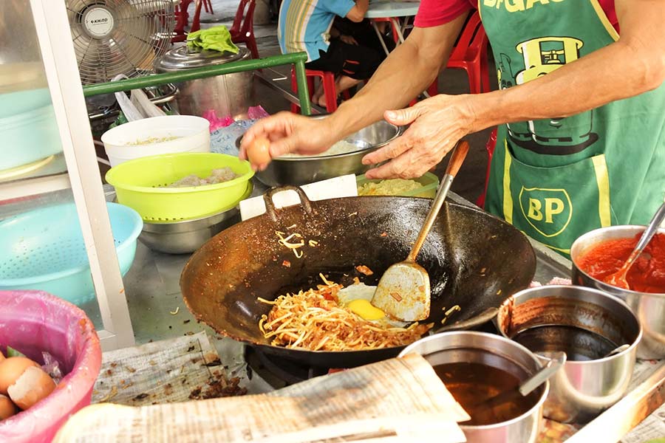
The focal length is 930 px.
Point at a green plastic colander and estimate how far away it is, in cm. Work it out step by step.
Position in the image: (178, 201)
Edges: (110, 183), (247, 183)
Span in pixels = 247 - 110 = 137 px
True span ≈ 26.4 cm
Depth = focal length × true span / span in pixels = 930 × 26.4 / 137 = 179.2 cm
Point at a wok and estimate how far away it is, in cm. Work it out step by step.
Position in the image: (343, 245)
Edges: (180, 277), (532, 251)
Span in pixels = √((532 - 180)² + (277 - 251)²) = 353 px
True span ≈ 60.7 cm
Depth = focal length × true span / span in pixels = 930 × 60.7 / 353 = 159.9 cm
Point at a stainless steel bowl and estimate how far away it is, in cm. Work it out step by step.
Position in the image: (329, 162)
Edges: (263, 181), (400, 133)
Span in pixels = √((400 - 263)² + (181 - 133)²) = 145 px
True span ≈ 30.2 cm
Depth = focal length × true span / span in pixels = 930 × 30.2 / 145 = 193.7 cm
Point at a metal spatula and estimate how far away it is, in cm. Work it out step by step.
Position in the image: (408, 274)
Edges: (394, 317), (462, 141)
Span in pixels = √((462 - 394)² + (317 - 141)²) = 189 px
True span ≈ 31.1 cm
Depth = focal length × true span / span in pixels = 930 × 31.1 / 189 = 153.0 cm
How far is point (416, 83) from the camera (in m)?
1.982
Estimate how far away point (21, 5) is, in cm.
137.9
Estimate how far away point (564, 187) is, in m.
1.807
